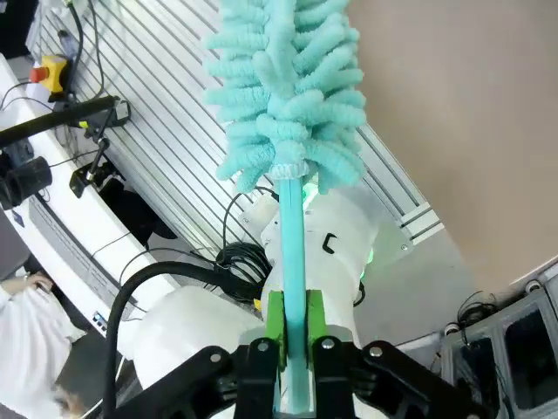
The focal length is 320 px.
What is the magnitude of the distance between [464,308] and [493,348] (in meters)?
0.283

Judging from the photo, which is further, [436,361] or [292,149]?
[436,361]

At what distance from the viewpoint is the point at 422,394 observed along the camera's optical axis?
79mm

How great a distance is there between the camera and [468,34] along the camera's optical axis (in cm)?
23.5

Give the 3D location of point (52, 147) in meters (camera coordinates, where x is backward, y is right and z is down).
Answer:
(-0.586, -0.524, -0.161)

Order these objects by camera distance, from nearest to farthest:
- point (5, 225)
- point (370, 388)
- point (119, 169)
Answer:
1. point (370, 388)
2. point (119, 169)
3. point (5, 225)

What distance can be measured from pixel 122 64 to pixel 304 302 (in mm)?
635

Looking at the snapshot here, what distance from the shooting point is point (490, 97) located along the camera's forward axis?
0.844ft

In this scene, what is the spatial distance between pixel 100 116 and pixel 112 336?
451 millimetres

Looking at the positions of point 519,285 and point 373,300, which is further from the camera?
point 373,300

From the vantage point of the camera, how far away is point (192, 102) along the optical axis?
531 millimetres

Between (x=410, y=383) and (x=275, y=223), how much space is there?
1.561ft

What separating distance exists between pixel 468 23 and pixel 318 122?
0.868 feet

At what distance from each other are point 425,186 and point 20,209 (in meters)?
1.113

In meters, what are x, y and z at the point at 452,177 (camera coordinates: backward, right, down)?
(-0.313, 0.196, -0.044)

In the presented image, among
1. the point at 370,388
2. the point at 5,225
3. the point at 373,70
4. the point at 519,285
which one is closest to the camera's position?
the point at 370,388

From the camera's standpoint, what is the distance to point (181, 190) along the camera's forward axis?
2.088 ft

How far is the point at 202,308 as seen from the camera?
0.259 metres

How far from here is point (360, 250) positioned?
0.415 meters

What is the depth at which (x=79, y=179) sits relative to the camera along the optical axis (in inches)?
22.98

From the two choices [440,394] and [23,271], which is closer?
[440,394]

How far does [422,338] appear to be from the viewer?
60.22 inches

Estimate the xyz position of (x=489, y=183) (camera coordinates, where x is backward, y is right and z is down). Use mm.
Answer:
(-300, 241, -38)
